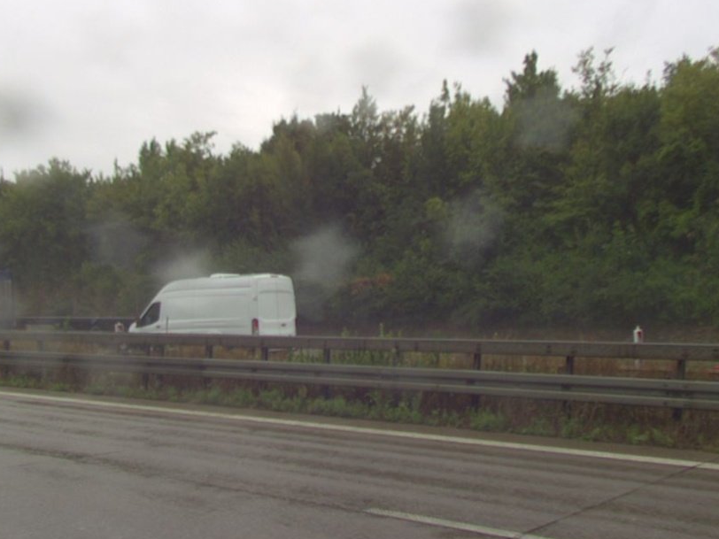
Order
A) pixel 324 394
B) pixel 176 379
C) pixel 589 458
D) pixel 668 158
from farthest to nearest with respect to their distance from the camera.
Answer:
pixel 668 158 > pixel 176 379 > pixel 324 394 > pixel 589 458

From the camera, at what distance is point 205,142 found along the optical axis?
57659mm

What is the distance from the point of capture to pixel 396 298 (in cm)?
4204

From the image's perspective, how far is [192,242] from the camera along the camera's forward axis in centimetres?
5361

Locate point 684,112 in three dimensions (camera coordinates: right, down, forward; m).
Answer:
(13.67, -6.43, 39.49)

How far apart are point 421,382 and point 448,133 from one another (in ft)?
118

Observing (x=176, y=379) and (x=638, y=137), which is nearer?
(x=176, y=379)

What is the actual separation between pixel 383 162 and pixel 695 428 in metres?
38.4

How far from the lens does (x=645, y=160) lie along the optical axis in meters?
38.2

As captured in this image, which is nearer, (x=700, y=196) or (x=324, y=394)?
(x=324, y=394)

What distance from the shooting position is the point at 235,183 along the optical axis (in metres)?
52.4

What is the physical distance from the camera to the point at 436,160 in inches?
1785

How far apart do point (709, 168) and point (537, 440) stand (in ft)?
94.8

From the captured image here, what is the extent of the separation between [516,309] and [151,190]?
28506mm

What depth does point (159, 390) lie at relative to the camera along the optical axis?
16030 millimetres

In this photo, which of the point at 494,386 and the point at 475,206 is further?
the point at 475,206

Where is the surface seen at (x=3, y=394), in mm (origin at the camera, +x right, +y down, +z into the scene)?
(-7311, 2485, 17400)

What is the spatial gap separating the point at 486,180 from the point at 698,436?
1331 inches

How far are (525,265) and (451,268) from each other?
10.9ft

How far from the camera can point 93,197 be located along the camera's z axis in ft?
211

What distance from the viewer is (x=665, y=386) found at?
10.5 meters

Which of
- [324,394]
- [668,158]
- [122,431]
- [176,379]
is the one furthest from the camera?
[668,158]

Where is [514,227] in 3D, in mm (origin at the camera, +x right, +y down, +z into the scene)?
(7135, -1864, 42581)
